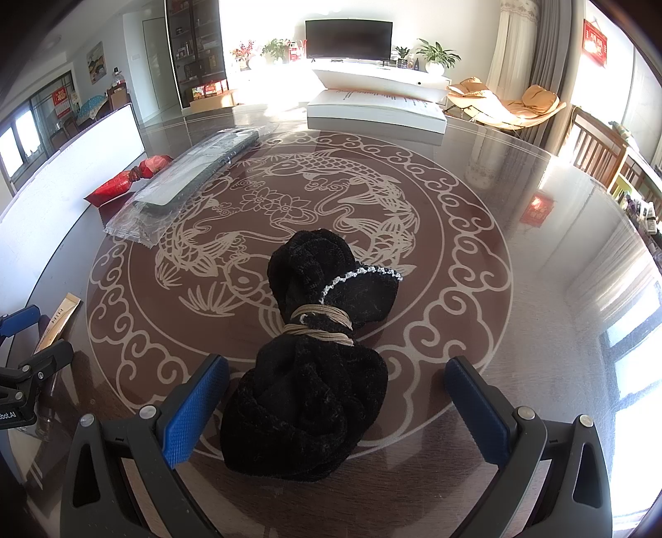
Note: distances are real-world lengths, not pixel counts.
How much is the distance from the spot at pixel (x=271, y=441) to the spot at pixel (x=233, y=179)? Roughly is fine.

about 0.23 m

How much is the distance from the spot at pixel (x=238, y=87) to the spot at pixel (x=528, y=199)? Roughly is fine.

about 3.11 m

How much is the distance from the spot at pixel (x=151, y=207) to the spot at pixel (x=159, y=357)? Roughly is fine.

about 0.17 m

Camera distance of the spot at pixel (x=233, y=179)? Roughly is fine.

about 0.22 m

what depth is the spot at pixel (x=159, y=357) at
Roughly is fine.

about 0.12 m

